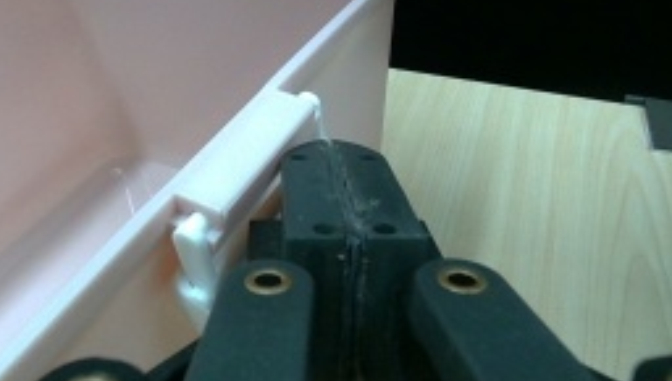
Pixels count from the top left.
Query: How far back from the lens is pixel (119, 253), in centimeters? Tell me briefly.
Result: Pixel (119, 253) appears at a camera distance of 7.5 centimetres.
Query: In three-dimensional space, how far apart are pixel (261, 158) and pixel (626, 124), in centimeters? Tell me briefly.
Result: Measured point to point, pixel (261, 158) and pixel (626, 124) are 28.4 centimetres apart.
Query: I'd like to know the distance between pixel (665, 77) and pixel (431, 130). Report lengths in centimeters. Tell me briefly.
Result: A straight line from pixel (665, 77) to pixel (431, 130) would be 64.9 centimetres long.
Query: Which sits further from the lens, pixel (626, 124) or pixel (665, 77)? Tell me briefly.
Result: As for pixel (665, 77) and pixel (626, 124), the farther away is pixel (665, 77).
